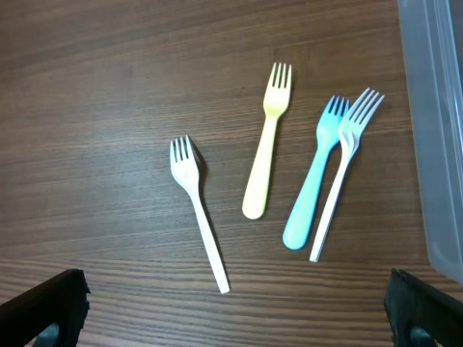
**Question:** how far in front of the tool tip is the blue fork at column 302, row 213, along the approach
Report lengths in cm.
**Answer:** 18.5 cm.

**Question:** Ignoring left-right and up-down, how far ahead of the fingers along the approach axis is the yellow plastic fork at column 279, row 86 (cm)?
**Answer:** 26.4 cm.

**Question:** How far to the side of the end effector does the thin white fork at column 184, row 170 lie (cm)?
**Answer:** Left: 5.4 cm.

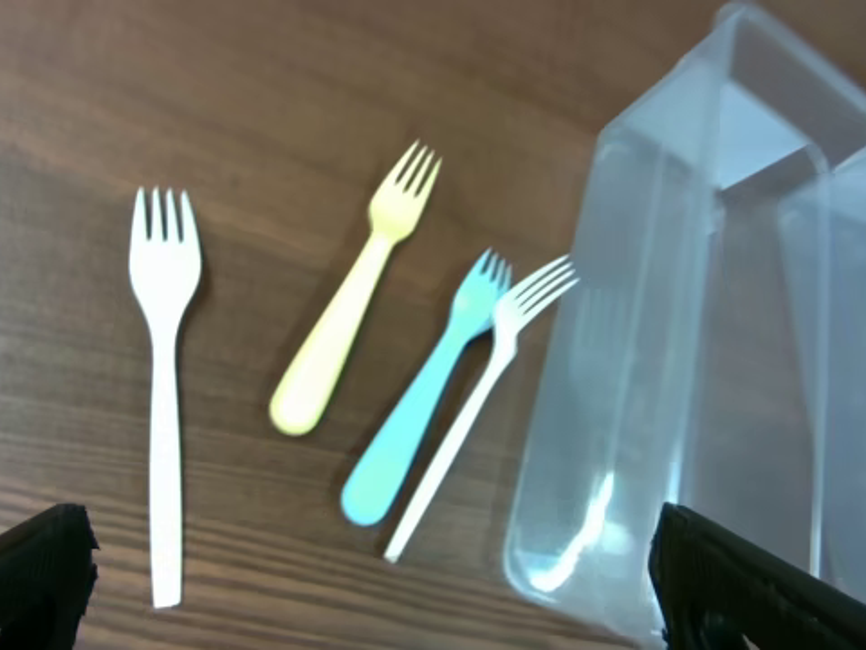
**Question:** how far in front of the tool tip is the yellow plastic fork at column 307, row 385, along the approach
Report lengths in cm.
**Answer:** 14.5 cm.

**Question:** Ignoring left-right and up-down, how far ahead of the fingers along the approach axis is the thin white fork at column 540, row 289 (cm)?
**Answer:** 21.9 cm.

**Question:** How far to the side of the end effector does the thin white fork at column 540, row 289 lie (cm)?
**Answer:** Right: 8.9 cm.

